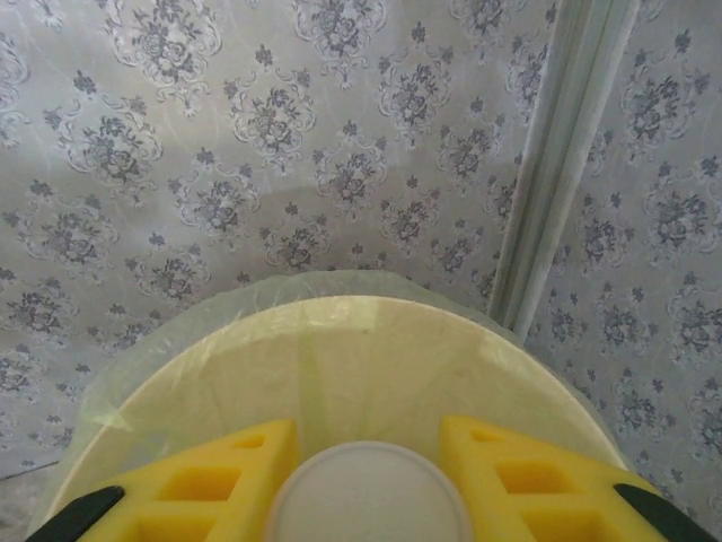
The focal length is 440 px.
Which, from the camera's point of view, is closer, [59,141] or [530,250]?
[59,141]

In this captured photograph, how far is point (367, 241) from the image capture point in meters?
0.445

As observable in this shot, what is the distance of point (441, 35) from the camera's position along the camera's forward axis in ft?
1.095

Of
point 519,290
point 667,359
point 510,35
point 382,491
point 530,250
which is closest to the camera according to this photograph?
point 382,491

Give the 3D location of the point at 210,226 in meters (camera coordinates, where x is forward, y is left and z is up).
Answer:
(0.377, 0.131, 0.039)

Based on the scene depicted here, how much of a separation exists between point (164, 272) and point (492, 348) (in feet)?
0.953

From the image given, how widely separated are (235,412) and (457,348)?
0.508 feet

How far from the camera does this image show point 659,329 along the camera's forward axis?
380 millimetres

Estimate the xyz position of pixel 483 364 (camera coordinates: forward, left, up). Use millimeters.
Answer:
(266, -73, -56)

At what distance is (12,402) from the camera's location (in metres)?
0.434

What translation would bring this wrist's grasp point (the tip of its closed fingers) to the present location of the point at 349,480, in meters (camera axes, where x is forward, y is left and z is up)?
(-0.022, 0.003, 0.001)

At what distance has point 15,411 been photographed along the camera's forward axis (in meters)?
0.442

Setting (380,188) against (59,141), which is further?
(380,188)

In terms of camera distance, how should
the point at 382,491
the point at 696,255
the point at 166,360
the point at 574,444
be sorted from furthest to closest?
the point at 696,255, the point at 166,360, the point at 574,444, the point at 382,491

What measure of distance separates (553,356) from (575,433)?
353mm

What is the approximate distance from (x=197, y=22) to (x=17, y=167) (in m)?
0.160

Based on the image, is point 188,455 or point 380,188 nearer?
point 188,455

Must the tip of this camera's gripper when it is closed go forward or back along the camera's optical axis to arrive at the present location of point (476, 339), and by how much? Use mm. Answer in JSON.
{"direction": "forward", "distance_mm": 167}

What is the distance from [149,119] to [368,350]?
222 millimetres

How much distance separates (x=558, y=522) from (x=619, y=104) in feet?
1.292

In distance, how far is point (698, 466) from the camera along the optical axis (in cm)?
37.7

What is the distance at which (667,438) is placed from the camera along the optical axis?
40.3 cm

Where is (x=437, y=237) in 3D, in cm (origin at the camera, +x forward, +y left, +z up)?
(47.5, -8.0, 3.6)

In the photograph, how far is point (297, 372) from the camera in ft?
1.031

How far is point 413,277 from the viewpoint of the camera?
0.504 metres

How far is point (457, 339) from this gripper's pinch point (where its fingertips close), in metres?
0.185

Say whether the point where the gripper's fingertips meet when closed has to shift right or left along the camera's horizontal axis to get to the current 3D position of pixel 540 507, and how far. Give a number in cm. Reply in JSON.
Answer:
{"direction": "right", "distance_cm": 2.3}
